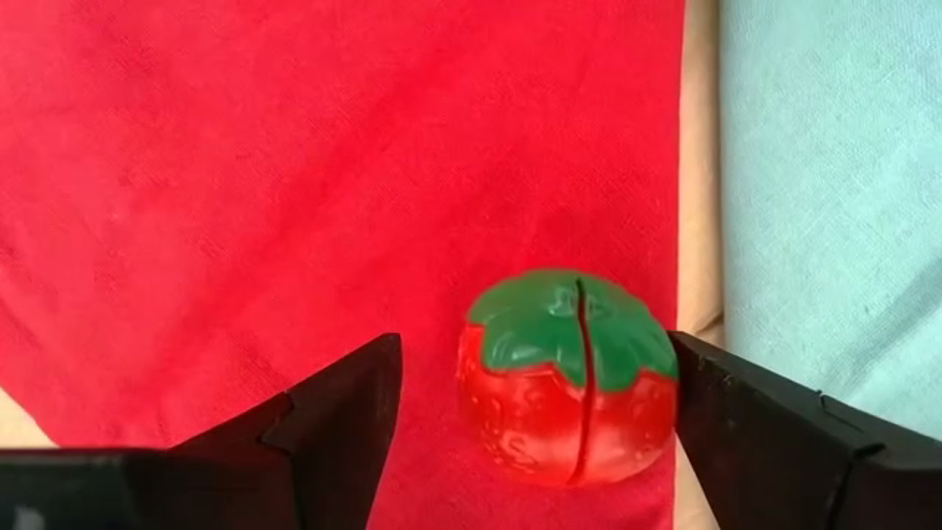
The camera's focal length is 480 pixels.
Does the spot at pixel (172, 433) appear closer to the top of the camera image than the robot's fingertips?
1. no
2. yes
1
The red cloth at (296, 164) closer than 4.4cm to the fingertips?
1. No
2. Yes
1
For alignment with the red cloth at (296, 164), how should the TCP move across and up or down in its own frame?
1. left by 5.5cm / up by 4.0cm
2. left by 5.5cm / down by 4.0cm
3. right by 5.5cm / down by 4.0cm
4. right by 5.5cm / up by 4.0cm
1
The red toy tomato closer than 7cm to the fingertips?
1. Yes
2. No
1
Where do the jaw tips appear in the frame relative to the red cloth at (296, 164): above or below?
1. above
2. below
2
